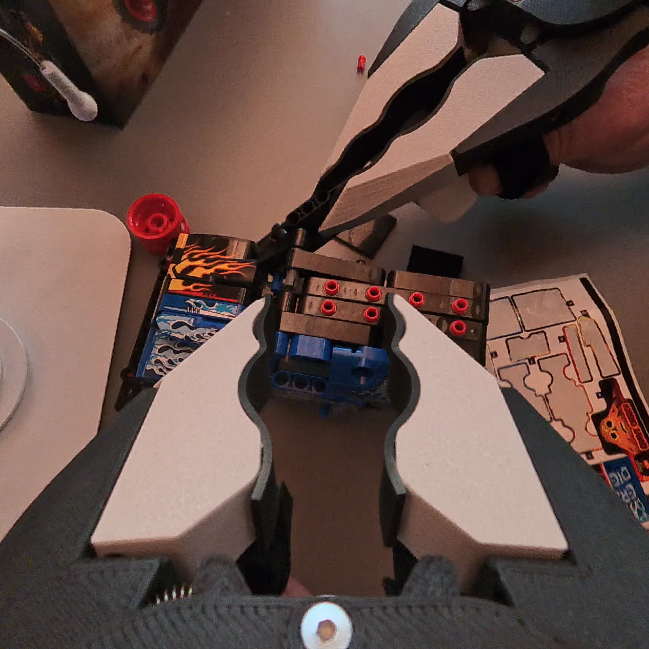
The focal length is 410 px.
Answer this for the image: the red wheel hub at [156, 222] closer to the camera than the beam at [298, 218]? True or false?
False.

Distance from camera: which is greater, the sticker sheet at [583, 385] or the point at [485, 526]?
sticker sheet at [583, 385]

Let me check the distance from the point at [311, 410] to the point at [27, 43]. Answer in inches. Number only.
10.2

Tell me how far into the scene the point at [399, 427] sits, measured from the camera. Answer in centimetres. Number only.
8.1

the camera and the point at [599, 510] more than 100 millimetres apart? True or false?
False.

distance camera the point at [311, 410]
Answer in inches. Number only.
8.9

